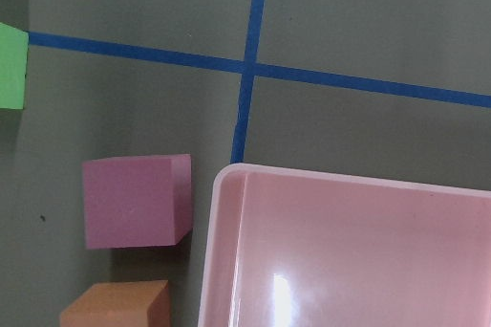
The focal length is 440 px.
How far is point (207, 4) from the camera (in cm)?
35.7
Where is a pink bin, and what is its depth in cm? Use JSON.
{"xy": [340, 277], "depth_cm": 37.4}
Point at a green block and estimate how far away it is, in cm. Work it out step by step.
Location: (13, 40)
Edges: (14, 29), (14, 108)
Span in the image = 108 - 29 = 79 px
Actual span ≈ 6.0 cm
Distance from the camera = focal length * actual span / span in the image = 440 * 6.0 / 79 = 33.4 cm
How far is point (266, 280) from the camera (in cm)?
37.1
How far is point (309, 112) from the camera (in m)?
0.367
